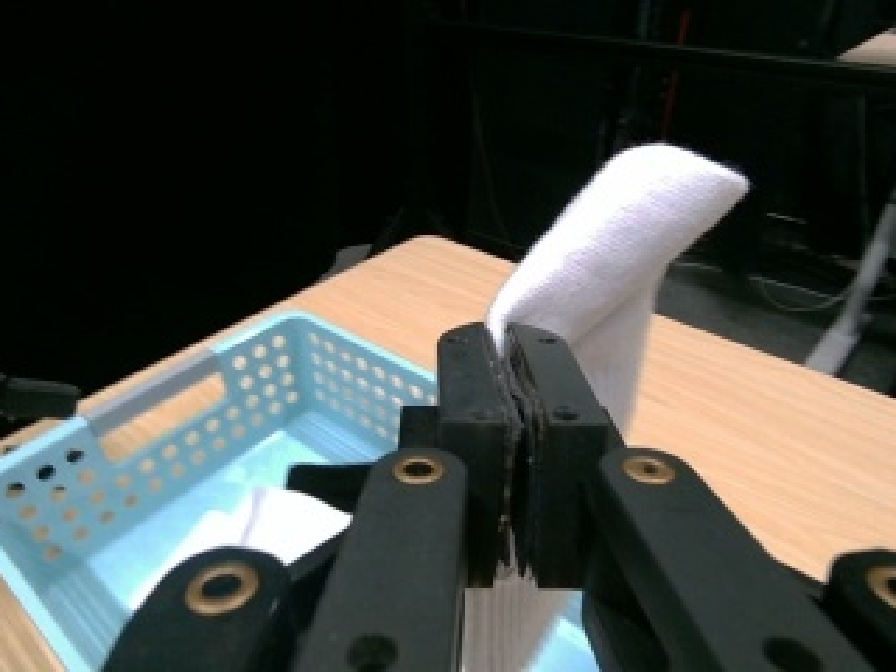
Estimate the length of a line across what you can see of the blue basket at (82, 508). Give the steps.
Actual size ≈ 21.0 cm
Edge pixels: (11, 589), (349, 335)
Size in the image = √((349 − 11)² + (589 − 335)²) = 423 px
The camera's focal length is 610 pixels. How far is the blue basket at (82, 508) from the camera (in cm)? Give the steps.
Depth = focal length × actual size / size in the image = 610 × 21.0 / 423 = 30.3 cm
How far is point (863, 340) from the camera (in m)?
1.537
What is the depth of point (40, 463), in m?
0.304
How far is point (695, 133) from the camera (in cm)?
164.8
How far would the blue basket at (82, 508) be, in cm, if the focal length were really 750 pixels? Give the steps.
Depth = focal length × actual size / size in the image = 750 × 21.0 / 423 = 37.2 cm
